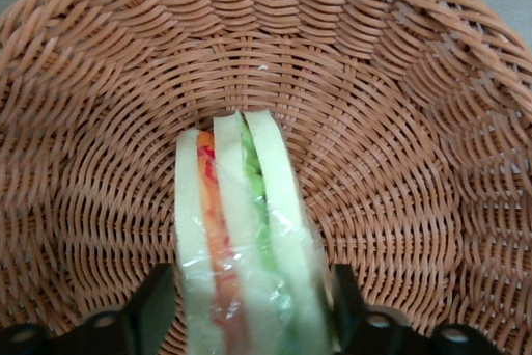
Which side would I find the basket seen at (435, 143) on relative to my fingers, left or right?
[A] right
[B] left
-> A
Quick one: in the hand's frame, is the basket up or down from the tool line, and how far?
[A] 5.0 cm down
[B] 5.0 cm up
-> B
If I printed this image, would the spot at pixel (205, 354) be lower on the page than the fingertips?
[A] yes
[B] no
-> A
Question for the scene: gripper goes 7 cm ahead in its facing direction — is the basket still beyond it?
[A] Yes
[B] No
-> B
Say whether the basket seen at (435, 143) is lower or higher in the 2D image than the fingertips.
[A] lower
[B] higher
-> B
